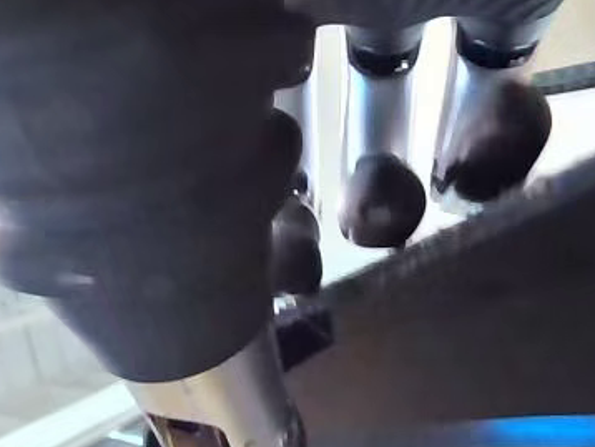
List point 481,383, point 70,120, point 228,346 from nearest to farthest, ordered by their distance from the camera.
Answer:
point 70,120 < point 228,346 < point 481,383

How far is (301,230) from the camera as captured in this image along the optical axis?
0.378ft

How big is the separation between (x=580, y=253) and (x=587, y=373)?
0.068 feet

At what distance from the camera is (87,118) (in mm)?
42

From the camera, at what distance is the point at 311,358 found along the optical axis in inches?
4.28

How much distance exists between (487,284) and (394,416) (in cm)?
3.4

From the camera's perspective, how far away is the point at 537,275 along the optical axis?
78 mm

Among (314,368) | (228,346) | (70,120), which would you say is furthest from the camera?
(314,368)

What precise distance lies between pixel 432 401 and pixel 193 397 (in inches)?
2.01

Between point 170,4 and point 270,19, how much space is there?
13 millimetres

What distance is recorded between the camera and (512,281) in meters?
0.079

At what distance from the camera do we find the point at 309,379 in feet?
0.349

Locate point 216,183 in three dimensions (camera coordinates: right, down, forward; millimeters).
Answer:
(-9, -4, 56)

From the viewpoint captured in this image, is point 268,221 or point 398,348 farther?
point 398,348

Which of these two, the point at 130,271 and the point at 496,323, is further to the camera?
the point at 496,323

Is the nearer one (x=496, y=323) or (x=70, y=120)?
(x=70, y=120)

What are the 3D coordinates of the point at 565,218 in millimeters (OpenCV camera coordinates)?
(39, -1, 74)

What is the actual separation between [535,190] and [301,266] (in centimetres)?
5.9

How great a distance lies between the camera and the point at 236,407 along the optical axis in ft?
0.210

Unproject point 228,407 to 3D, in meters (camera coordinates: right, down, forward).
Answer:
(-0.009, 0.024, 0.063)

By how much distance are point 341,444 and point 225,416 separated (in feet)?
0.165

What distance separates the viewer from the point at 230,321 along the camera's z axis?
2.43 inches

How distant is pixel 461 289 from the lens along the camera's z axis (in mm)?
83
